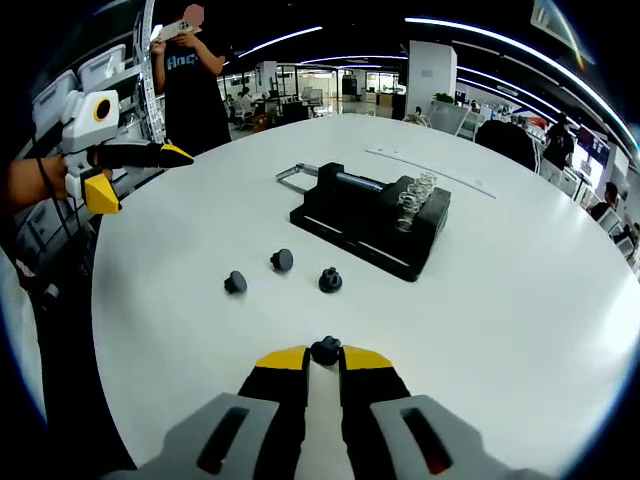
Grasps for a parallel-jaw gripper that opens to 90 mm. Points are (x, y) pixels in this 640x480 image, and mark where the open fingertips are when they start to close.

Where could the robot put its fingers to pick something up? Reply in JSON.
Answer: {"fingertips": [[275, 282], [288, 247]]}

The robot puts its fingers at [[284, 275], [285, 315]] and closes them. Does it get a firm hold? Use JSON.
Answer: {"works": false, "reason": "misses"}

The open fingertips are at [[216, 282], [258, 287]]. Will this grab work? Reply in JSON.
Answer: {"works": true}

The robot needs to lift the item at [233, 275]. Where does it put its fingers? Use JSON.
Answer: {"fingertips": [[215, 296], [256, 274]]}

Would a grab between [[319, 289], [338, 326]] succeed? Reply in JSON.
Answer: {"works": false, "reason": "finger_hits_object"}

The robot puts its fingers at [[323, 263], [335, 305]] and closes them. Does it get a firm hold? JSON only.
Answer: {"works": true}

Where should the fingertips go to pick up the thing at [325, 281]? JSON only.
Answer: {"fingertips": [[322, 267], [340, 300]]}

